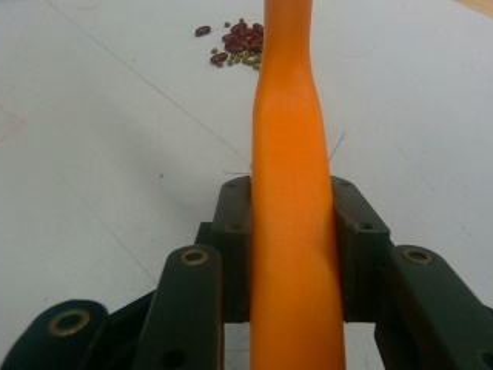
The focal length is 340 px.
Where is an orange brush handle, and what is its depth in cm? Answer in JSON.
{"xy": [298, 335], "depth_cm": 7.4}
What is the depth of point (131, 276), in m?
0.180
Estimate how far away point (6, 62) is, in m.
0.261
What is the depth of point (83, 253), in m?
0.185
